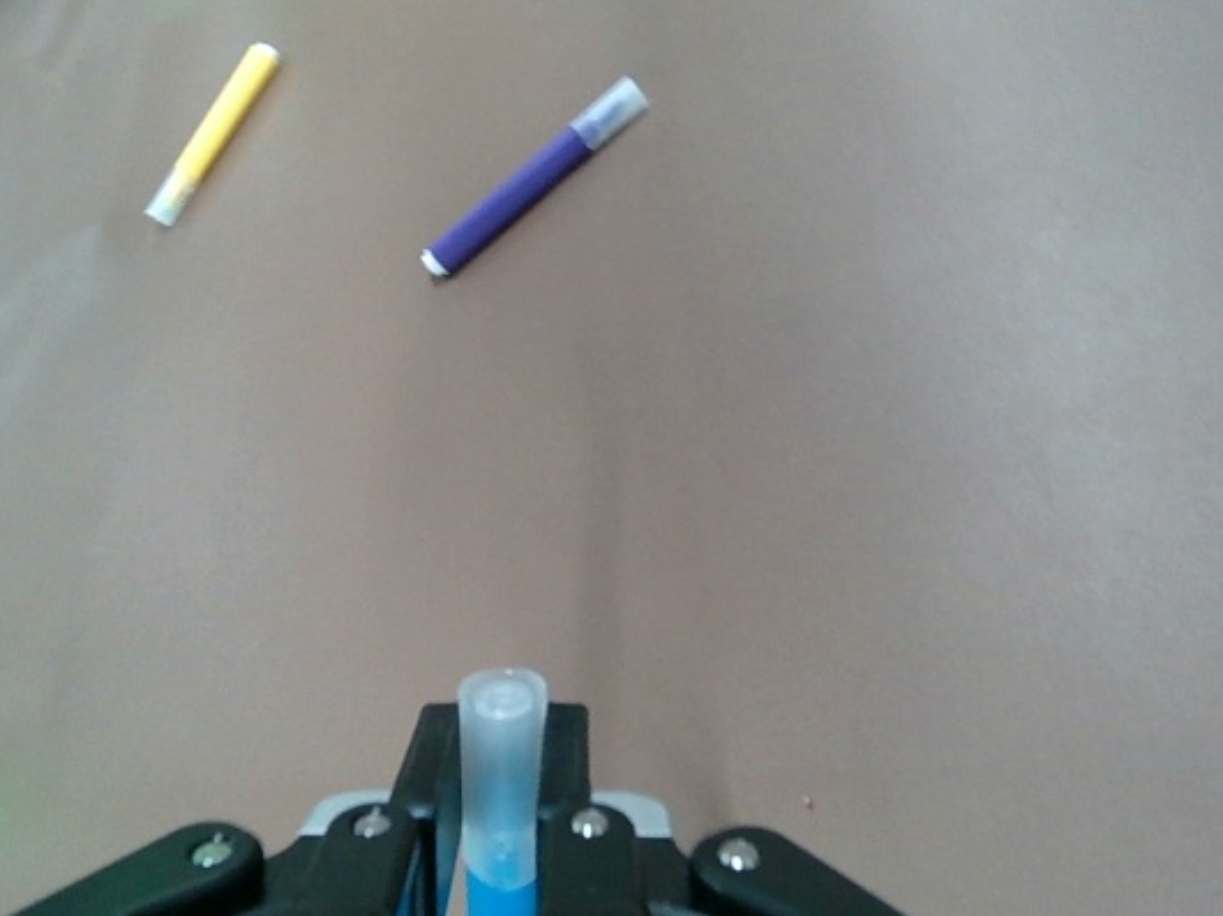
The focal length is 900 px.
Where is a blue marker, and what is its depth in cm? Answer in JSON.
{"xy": [504, 700], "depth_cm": 14.5}
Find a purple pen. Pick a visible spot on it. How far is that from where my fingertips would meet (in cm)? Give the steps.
Where the fingertips would meet: pixel (509, 762), depth ≈ 16.4 cm
Purple pen: pixel (621, 104), depth ≈ 42.3 cm
Forward = object depth - fingertip depth = 42.3 - 16.4 = 25.9 cm
Right of the fingertips ≈ 3.6 cm
Down from the fingertips ≈ -21.7 cm
Total distance = √(forward² + right² + down²) = √(25.9² + 3.6² + (-21.7)²) = 34.0 cm
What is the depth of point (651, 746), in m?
0.321
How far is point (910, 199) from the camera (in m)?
0.351
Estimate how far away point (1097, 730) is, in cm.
26.6
